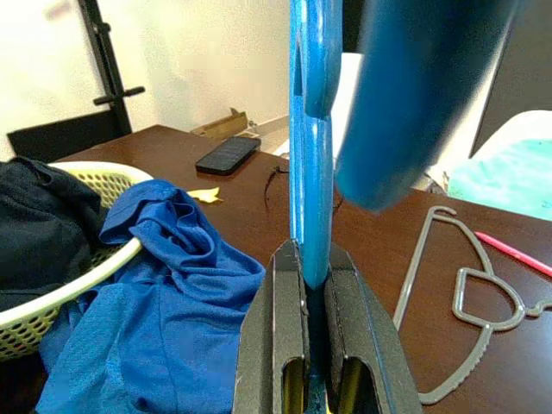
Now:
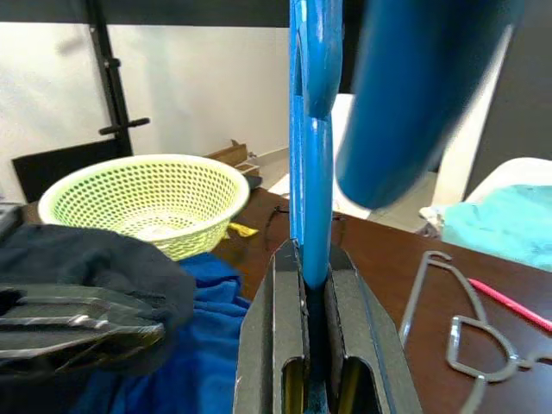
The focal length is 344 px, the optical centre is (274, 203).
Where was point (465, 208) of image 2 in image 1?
[472, 165]
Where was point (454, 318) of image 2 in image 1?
[460, 270]
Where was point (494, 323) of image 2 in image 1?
[502, 275]
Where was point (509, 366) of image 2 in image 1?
[516, 315]
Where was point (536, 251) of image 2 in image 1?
[545, 205]
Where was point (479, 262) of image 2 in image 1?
[487, 216]
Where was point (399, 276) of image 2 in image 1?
[403, 231]
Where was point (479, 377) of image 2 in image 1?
[485, 326]
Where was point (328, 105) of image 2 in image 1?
on the gripper
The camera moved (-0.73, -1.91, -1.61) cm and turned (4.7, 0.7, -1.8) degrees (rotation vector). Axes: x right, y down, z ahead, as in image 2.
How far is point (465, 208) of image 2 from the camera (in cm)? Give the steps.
Same point in image 1: (472, 165)
Lens distortion: small
With the camera's turn undone = (472, 165) rotated by (-4.7, -0.7, 1.8) degrees = (466, 200)
Parallax in y = 200 - 208 = -8 px, too small to triangulate
Depth by eye ≈ 72.7 cm
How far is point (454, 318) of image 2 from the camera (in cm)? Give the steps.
Same point in image 1: (460, 270)
Lens distortion: small
With the camera's turn undone = (460, 270) rotated by (-4.7, -0.7, 1.8) degrees = (456, 305)
Parallax in y = 305 - 318 = -13 px
Pixels from centre = 305 - 203 = 102 px
Depth = (focal length × move down - pixels from centre × move ahead) / parallax = (344 × (-1.91) - 102 × (-1.61)) / (-13) = (-657.04 - (-164.22)) / (-13) = -492.82 / (-13) = 37.9 cm
